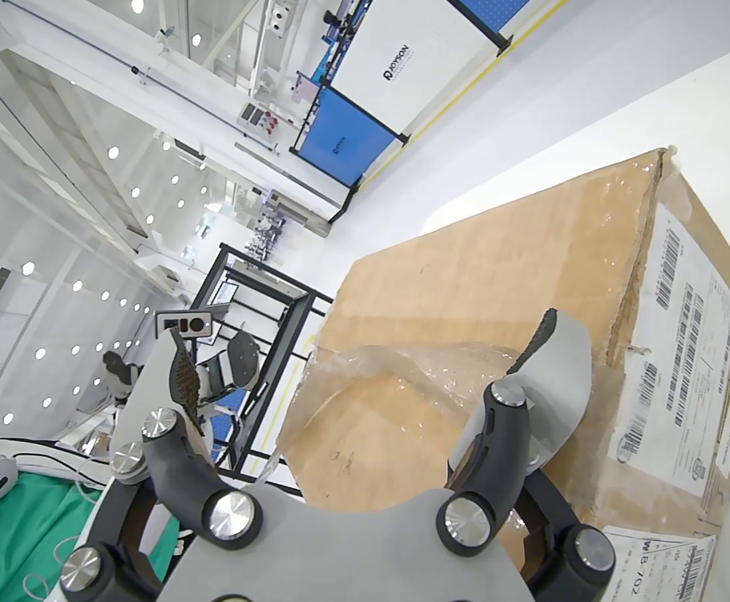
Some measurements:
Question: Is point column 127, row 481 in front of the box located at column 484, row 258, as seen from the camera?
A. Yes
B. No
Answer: A

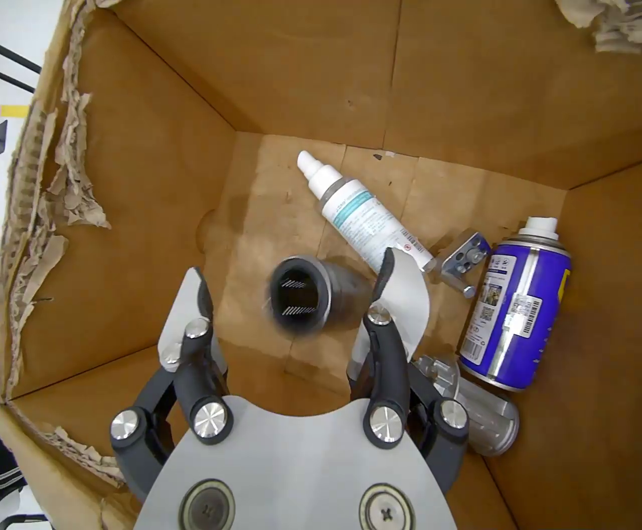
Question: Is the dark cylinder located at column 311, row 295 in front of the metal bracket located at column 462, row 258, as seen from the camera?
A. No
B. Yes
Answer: B

